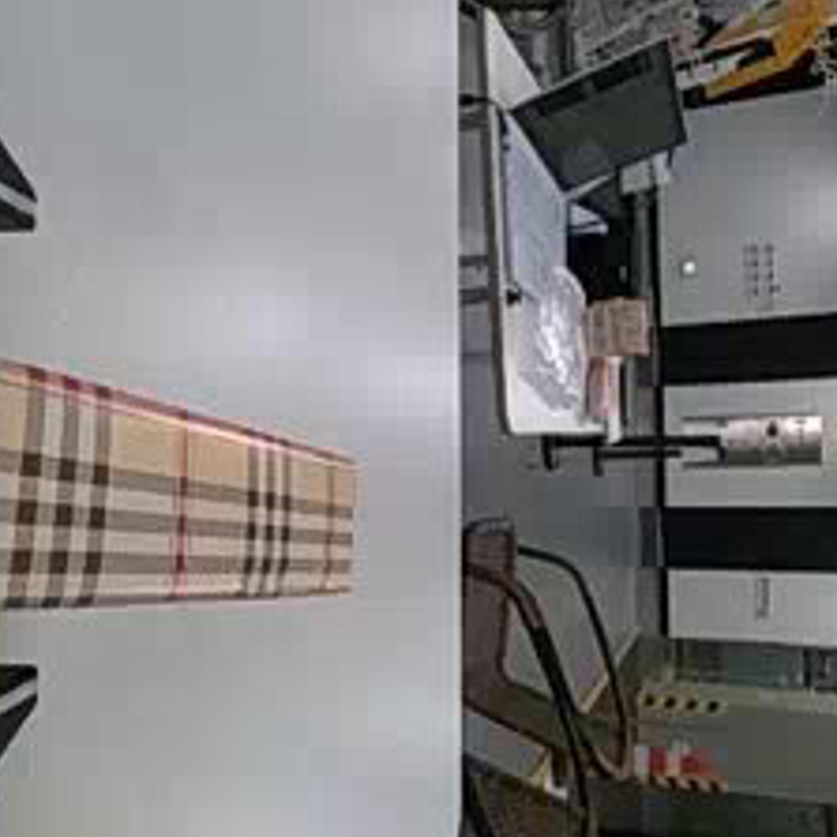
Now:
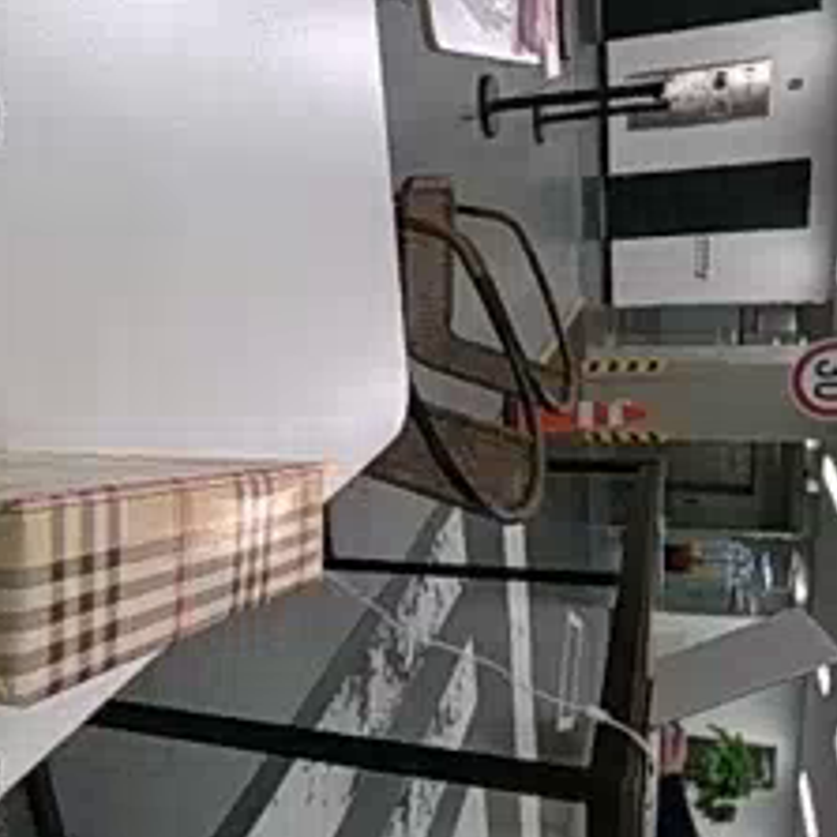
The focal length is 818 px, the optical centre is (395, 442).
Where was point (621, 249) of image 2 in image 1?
[677, 579]
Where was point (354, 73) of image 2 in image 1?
[434, 511]
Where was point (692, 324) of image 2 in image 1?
[754, 663]
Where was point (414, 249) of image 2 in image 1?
[472, 596]
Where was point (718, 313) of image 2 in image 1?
[782, 653]
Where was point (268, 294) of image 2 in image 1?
[328, 747]
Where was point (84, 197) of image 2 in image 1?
[169, 695]
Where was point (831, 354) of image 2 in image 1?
out of view
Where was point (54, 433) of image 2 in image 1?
out of view
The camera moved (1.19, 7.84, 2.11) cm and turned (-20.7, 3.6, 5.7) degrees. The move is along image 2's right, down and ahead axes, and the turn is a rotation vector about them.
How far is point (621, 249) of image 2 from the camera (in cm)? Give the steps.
In image 1: (677, 579)
Lens distortion: small
Without the rotation = (677, 579) rotated by (20.7, -3.6, -5.7) degrees = (620, 255)
Disparity in y = 255 - 249 = 6 px, too small to triangulate
Depth ≈ 1000.2 cm
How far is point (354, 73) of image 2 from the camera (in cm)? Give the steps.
In image 1: (434, 511)
Lens distortion: small
Without the rotation = (434, 511) rotated by (20.7, -3.6, -5.7) degrees = (374, 208)
Disparity in y = 208 - 73 = 135 px
Pixels from centre = 208 - 442 = -234 px
Depth = (focal length * move down - pixels from centre * move ahead) / disparity = (818 * 7.84 - (-234) * 2.11) / 135 = (6413.12 - (-493.74)) / 135 = 6906.86 / 135 = 51.2 cm
